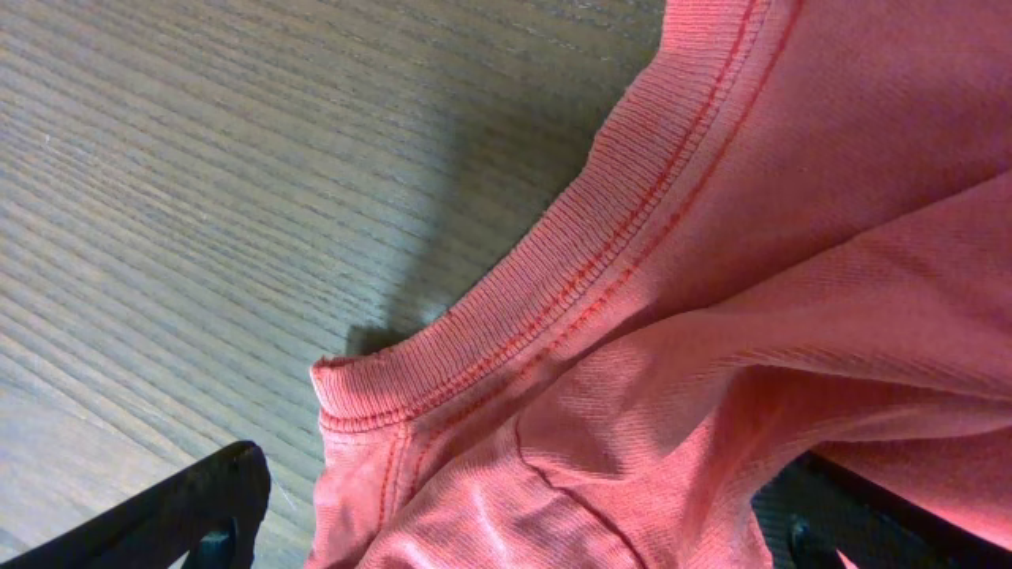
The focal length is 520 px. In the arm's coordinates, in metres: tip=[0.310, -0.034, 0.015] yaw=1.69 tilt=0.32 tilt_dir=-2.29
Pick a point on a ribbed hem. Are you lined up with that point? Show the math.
Ribbed hem: at (377, 389)
Going straight down, the gripper lands at: (520, 428)
Offset right in the image ≈ -0.036 m
Offset up in the image ≈ 0.002 m
Image right, in the arm's axes = (cos(yaw), sin(yaw)) = (cos(1.69), sin(1.69)) = (-0.119, 0.993)
Image up, in the arm's axes = (-sin(yaw), cos(yaw)) = (-0.993, -0.119)
Move = offset right × image right + offset up × image up = -0.036 × (-0.119, 0.993) + 0.002 × (-0.993, -0.119) = (0.002, -0.036) m
Goal = tip + move = (0.310, -0.034) + (0.002, -0.036) = (0.312, -0.070) m
Length of the move = √(0.002² + (-0.036)²) = 0.036 m
Lined up (within 0.02 m)? 0.036 ≥ 0.02, so no
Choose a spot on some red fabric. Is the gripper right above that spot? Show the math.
Red fabric: at (743, 310)
Going straight down, the gripper lands at: (520, 428)
Offset right in the image ≈ 0.043 m
Offset up in the image ≈ 0.028 m
Image right, in the arm's axes = (cos(yaw), sin(yaw)) = (cos(1.69), sin(1.69)) = (-0.119, 0.993)
Image up, in the arm's axes = (-sin(yaw), cos(yaw)) = (-0.993, -0.119)
Move = offset right × image right + offset up × image up = 0.043 × (-0.119, 0.993) + 0.028 × (-0.993, -0.119) = (-0.033, 0.039) m
Goal = tip + move = (0.310, -0.034) + (-0.033, 0.039) = (0.277, 0.005) m
Length of the move = √((-0.033)² + 0.039²) = 0.051 m
Lined up (within 0.02 m)? 0.051 ≥ 0.02, so no
